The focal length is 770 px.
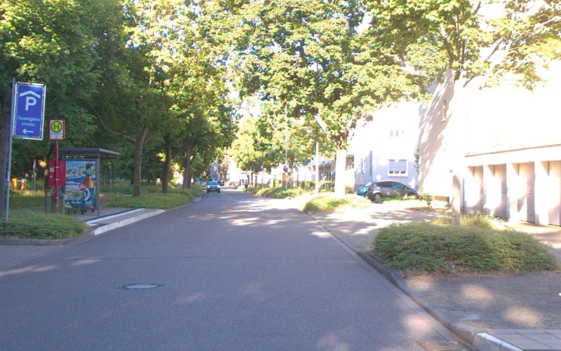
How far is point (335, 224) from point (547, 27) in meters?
13.1

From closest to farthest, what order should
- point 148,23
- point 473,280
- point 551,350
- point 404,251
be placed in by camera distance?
point 551,350, point 473,280, point 404,251, point 148,23

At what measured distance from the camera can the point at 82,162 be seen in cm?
2945

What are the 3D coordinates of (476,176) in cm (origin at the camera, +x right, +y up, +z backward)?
(824, -5, -3218)

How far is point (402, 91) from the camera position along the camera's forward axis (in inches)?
1349

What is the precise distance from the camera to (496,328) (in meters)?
8.41

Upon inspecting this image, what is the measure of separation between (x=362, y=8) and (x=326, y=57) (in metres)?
18.2

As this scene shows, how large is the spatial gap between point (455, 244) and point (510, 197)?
584 inches

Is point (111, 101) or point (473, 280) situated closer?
point (473, 280)

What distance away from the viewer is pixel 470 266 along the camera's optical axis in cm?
1265

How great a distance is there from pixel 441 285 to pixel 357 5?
5.96 meters

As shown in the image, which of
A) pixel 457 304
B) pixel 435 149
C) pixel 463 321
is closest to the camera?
pixel 463 321

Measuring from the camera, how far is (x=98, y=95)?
4049 cm

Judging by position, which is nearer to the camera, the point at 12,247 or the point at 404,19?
the point at 404,19

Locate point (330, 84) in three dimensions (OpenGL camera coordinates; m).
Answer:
(2.35, 4.06, -35.76)

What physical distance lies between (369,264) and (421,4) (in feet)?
16.5

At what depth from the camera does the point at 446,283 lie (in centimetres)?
1200

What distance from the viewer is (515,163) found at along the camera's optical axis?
26724 mm

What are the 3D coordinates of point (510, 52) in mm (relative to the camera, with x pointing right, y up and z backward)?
(4301, 2194, -14363)

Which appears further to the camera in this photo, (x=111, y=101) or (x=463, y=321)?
(x=111, y=101)

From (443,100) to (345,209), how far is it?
11975 mm

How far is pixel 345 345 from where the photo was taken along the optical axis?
311 inches

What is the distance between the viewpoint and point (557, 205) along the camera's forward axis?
76.4 ft
